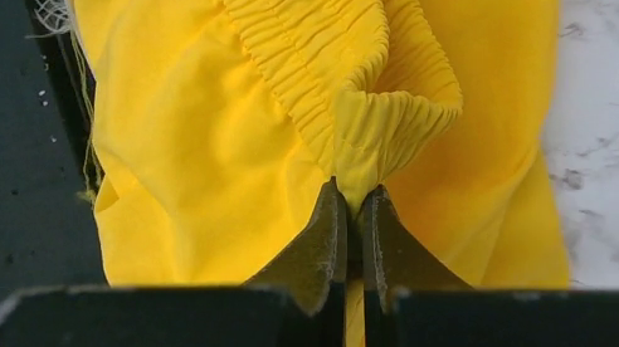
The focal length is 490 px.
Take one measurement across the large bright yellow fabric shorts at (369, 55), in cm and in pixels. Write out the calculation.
Real size ≈ 20.8 cm
Edge pixels: (87, 54), (553, 57)
Size in the image = √((553 − 87)² + (57 − 54)²) = 466 px
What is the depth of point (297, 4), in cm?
16.2
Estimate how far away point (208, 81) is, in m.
0.174
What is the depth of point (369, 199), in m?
0.129
